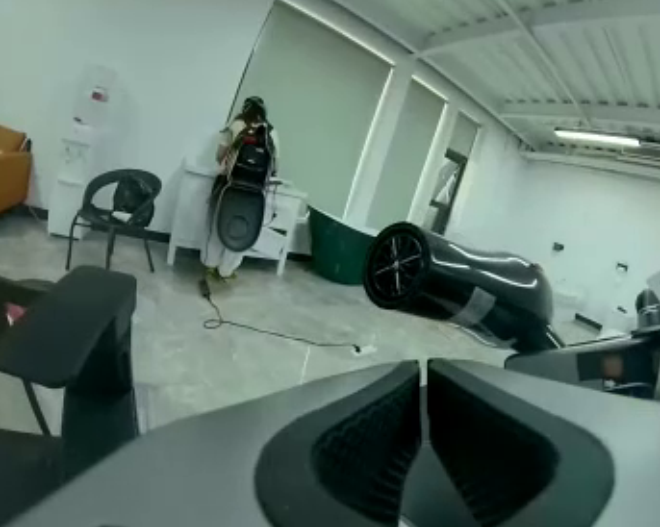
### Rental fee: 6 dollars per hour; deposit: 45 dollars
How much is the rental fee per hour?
6 dollars per hour

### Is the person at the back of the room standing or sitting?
The person is standing.

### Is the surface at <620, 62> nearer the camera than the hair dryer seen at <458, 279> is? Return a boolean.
false

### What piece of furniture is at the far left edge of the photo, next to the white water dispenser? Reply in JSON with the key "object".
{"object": "orange-brown sofa"}

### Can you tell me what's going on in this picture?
A gripper is in the foreground with a shiny black hair dryer just beyond it, while a person wearing a backpack stands at a white table at the back of a bright room with white walls.

